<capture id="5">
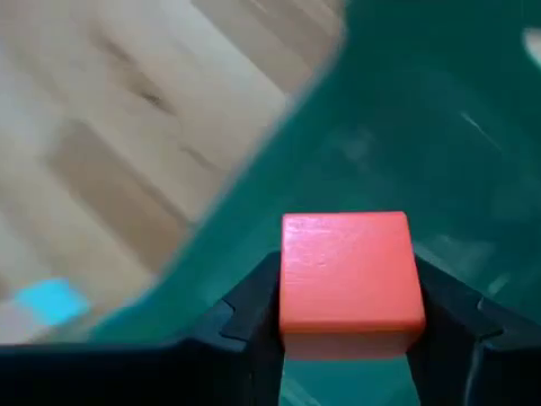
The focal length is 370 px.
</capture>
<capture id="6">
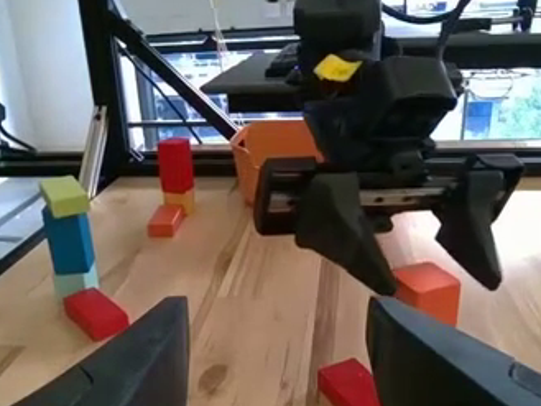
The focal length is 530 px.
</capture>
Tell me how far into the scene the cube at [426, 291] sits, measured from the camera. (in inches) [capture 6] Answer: The range from the camera to the cube at [426, 291] is 11.9 in.
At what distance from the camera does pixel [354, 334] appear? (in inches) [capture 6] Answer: The distance from the camera to pixel [354, 334] comes out to 16.2 in.
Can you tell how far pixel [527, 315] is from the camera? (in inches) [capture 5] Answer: The image puts pixel [527, 315] at a depth of 6.3 in.
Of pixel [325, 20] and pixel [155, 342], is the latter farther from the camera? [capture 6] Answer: nope
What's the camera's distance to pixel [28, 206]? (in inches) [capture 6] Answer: The z-distance from the camera to pixel [28, 206] is 125.4 in.
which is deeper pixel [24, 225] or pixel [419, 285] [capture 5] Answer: Looking at pixel [24, 225] and pixel [419, 285], the one further back is pixel [24, 225].
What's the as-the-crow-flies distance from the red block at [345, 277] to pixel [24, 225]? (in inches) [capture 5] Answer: The red block at [345, 277] and pixel [24, 225] are 9.6 in apart.
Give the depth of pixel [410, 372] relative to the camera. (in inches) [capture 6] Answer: The camera depth at pixel [410, 372] is 3.4 in.
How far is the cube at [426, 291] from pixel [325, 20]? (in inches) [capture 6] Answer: The direct distance between the cube at [426, 291] and pixel [325, 20] works out to 7.4 in.
